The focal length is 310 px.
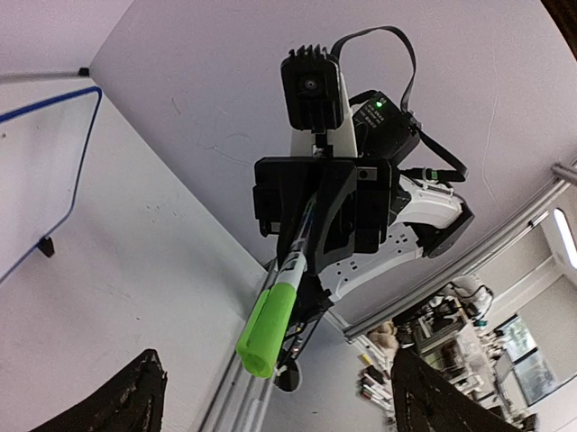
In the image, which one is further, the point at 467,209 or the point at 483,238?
the point at 483,238

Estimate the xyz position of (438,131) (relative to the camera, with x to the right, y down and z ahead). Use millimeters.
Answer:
(344, -172, 595)

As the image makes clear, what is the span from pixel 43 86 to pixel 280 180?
660 millimetres

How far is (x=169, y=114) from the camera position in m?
0.70

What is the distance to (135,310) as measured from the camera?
409 millimetres

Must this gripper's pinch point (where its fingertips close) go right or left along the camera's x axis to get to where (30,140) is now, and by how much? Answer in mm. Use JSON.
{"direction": "left", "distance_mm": 238}

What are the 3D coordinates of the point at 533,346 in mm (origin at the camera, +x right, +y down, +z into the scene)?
(3394, 1824, 2869)

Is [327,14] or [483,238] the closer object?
[327,14]

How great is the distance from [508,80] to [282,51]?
0.52 meters

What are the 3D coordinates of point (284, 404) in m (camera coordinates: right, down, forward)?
(0.007, 0.351, 0.480)

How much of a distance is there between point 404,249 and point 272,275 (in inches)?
13.61

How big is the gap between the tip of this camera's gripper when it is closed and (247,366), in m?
0.01

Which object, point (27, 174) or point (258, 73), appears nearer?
point (27, 174)

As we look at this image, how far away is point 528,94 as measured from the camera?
512mm

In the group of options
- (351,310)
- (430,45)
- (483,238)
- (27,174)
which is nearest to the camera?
(27,174)

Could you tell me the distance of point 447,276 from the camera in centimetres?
69.0

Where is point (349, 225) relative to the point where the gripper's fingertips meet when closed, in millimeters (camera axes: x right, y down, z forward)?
(47, -41, 116)

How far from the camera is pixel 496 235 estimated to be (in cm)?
62.6

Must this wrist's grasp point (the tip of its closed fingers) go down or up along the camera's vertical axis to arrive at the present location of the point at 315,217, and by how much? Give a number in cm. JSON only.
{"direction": "up", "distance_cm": 4.8}

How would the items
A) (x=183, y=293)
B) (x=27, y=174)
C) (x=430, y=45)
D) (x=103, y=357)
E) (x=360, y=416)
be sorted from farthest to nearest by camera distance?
1. (x=360, y=416)
2. (x=430, y=45)
3. (x=183, y=293)
4. (x=103, y=357)
5. (x=27, y=174)

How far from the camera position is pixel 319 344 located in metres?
0.69

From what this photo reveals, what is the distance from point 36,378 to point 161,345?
198 mm

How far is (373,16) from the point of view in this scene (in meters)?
0.54

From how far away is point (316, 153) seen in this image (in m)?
0.23

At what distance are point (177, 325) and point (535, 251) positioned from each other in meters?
4.37

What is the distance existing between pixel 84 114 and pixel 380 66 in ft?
1.80

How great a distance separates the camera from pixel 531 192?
1.905ft
